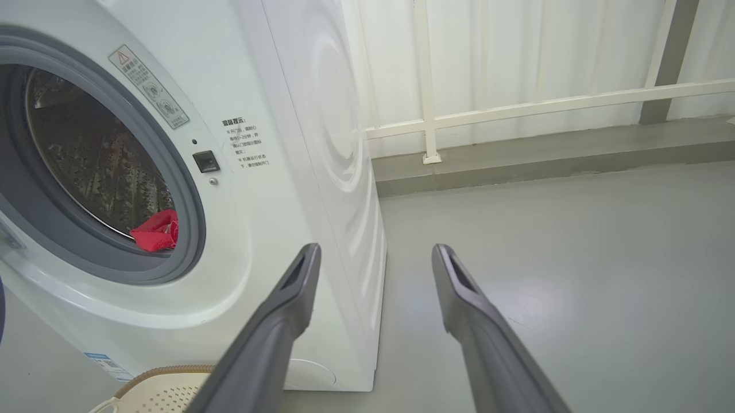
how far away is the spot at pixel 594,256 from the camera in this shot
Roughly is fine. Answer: About 70 cm
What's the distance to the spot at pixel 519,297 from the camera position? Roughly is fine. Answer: About 65 cm
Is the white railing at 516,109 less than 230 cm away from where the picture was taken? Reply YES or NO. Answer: YES
